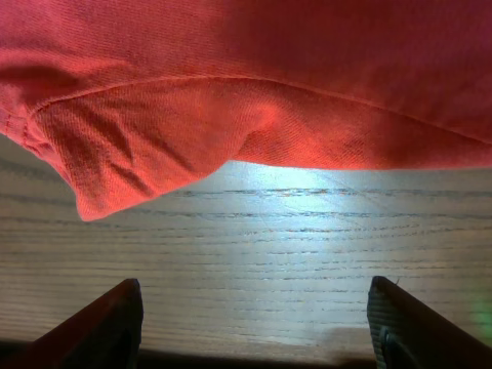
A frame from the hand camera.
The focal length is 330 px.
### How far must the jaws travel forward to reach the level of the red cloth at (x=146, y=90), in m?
0.036 m

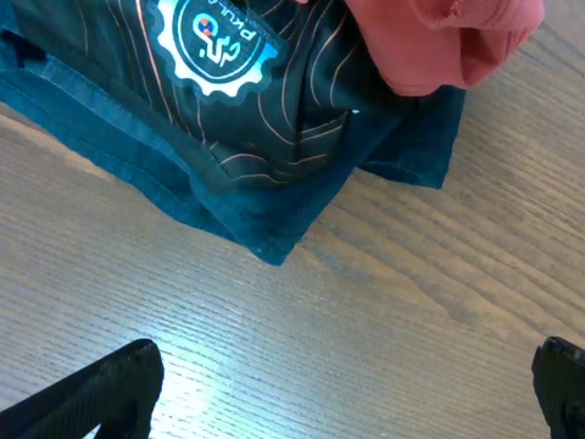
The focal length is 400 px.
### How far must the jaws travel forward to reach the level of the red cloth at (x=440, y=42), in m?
0.100 m

